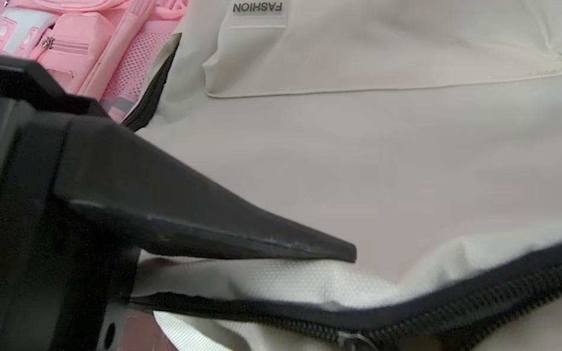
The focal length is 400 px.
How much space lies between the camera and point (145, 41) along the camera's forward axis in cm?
37.7

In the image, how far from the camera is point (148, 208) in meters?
0.105

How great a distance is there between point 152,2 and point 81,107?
11.55 inches

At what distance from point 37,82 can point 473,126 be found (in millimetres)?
167

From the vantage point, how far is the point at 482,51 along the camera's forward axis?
0.188 meters

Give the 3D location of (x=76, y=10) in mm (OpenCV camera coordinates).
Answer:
(-202, -157, 451)

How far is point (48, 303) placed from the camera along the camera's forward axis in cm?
10.4

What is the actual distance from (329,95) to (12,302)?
185 millimetres

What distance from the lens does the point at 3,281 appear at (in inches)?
3.70

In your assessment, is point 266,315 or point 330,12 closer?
point 266,315

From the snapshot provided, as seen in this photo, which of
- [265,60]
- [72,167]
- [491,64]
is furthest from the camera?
[265,60]

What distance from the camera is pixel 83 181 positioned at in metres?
0.101

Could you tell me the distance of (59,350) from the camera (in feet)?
0.362

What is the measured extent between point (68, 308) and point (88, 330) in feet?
0.047

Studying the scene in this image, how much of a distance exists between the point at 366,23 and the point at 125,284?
0.184m

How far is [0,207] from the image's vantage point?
9.9 centimetres

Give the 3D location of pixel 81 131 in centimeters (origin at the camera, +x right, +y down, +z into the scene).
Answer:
(-4.6, -1.0, 10.5)

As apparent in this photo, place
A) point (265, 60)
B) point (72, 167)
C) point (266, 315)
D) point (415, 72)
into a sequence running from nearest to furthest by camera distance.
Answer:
point (72, 167)
point (266, 315)
point (415, 72)
point (265, 60)

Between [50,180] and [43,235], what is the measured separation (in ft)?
0.038

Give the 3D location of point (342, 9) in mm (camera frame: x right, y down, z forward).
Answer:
(40, -97, 247)

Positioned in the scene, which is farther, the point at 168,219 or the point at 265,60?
the point at 265,60

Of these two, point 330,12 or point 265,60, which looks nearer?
point 330,12

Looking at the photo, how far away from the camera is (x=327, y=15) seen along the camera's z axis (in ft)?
0.830
